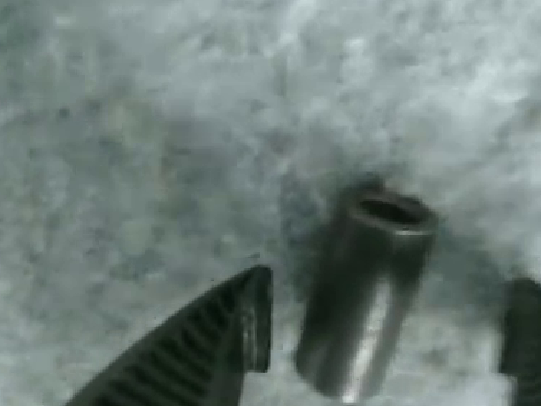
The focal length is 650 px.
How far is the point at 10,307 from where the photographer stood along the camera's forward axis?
14.0 centimetres

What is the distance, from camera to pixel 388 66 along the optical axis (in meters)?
0.11

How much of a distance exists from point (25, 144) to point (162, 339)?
5.2 cm

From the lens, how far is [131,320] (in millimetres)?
136

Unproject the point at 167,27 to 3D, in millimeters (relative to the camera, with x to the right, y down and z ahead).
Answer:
(-18, -31, 116)

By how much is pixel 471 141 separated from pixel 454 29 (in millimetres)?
20

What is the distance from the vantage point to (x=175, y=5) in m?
0.11

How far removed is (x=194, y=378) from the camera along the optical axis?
0.317 ft

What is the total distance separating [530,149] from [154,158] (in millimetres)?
69

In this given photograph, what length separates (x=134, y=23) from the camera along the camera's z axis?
117 mm

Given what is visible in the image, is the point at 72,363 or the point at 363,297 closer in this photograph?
the point at 363,297

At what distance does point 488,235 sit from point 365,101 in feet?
0.11

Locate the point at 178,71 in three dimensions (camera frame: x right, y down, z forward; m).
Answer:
(-0.017, -0.024, 0.118)

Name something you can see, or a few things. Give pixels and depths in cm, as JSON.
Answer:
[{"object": "dark metal sleeve", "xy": [368, 280], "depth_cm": 10.9}]

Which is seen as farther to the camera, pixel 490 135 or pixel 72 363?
pixel 72 363

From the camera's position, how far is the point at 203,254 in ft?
0.42

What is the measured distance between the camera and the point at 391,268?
108mm
